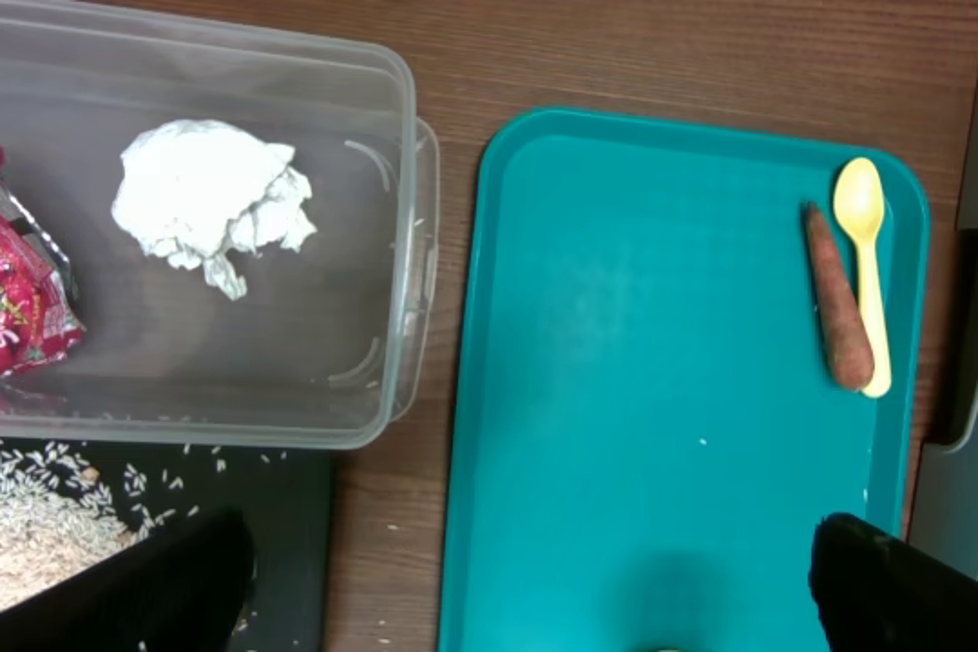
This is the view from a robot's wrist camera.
[request] In the direction the fingers point, how far is the yellow spoon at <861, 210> ahead of the jaws, in cm? Reply in plain English.
[reply] 31.3 centimeters forward.
[request] How much further along its pointing direction must the tool tip go to reach the level of the teal tray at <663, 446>, in cm? Reply in plain English.
[reply] Approximately 24.3 centimeters.
[request] How far does the TCP still need to travel forward to reach the level of the red wrapper at <31, 326>, in cm? Reply in plain English.
[reply] 20.7 centimeters along the approach axis.
[request] Which way is the red wrapper at <31, 326> from the fingertips, left or right, and how far, in cm? Reply in plain English.
[reply] Maybe 26.8 centimeters to the left.
